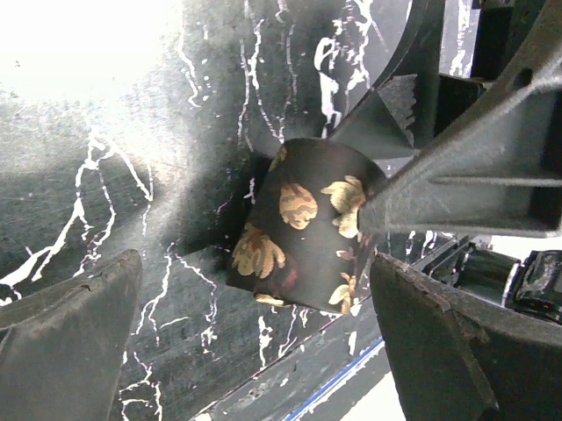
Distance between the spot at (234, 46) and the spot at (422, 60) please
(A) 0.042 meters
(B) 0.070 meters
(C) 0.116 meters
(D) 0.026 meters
C

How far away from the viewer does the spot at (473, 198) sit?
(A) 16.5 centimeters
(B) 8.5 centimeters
A

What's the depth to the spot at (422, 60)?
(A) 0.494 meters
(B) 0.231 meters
B

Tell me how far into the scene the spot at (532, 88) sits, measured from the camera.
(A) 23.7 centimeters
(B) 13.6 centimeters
B

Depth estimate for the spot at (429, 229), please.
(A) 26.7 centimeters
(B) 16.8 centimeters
B

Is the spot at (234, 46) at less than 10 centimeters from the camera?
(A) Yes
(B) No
B

